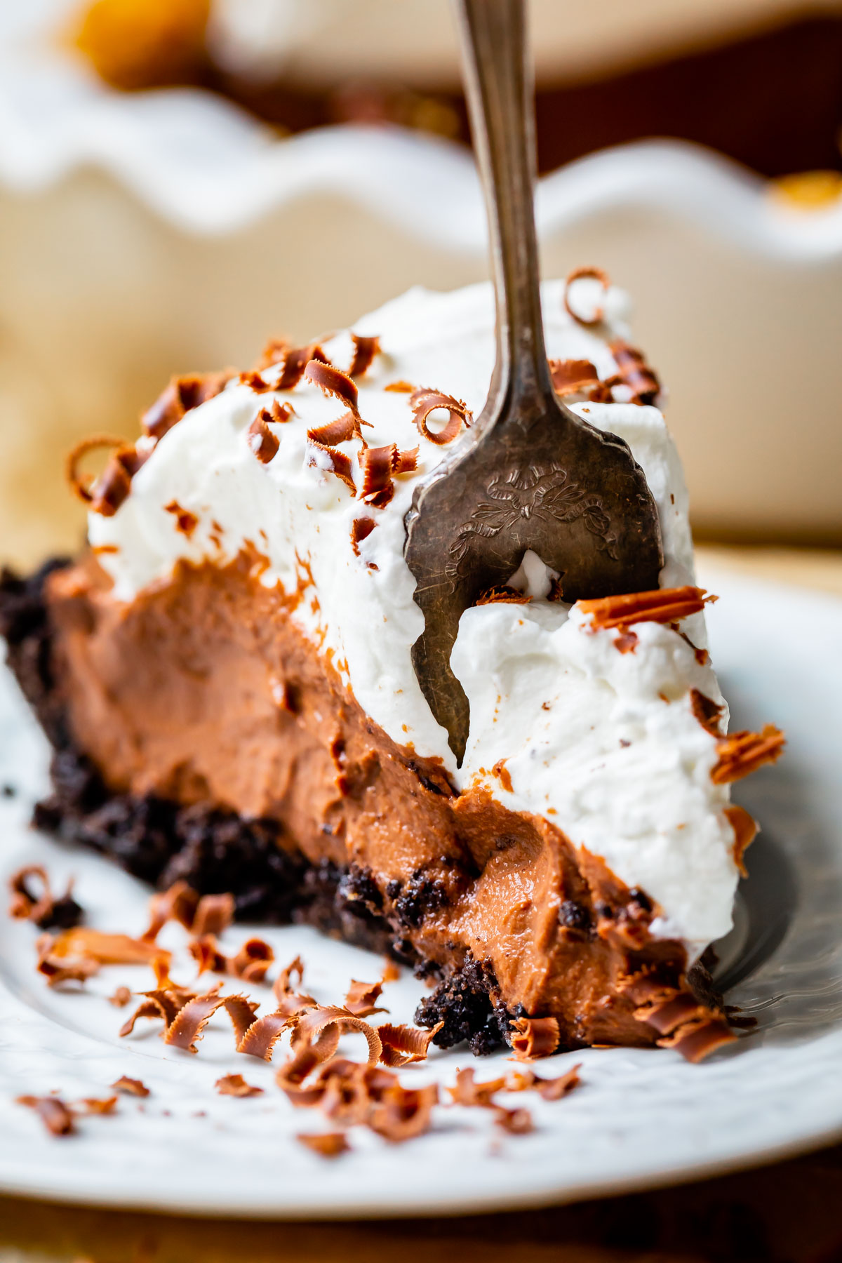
Between the chocolate shaving at x=645, y=606 and the whipped cream topping at x=502, y=655, the distance is 1.7 cm.
The whipped cream topping lies at roughly 21.9 cm from the camera.
Between the chocolate shaving at x=645, y=606 and pixel x=235, y=529, the one lying at greater depth is pixel x=235, y=529.
